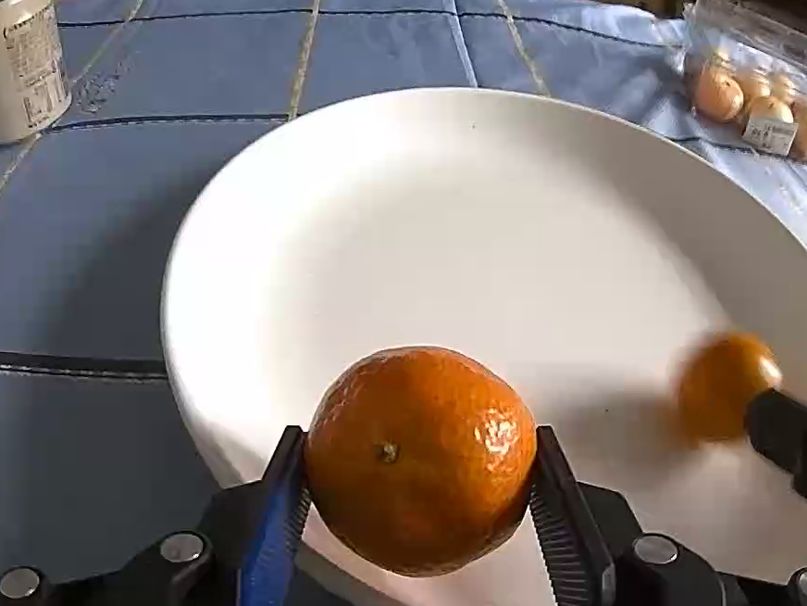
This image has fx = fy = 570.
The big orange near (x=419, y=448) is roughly 4.3 cm across.
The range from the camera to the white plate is 24.3 cm.
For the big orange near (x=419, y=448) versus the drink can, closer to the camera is the big orange.
